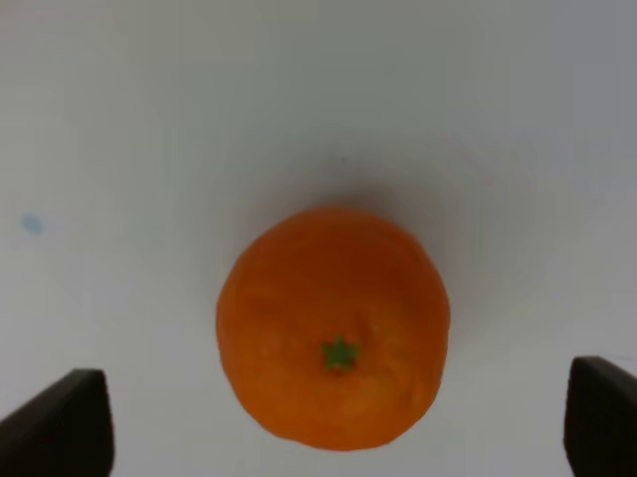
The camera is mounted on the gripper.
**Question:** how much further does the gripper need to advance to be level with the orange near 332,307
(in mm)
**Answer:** 46 mm.

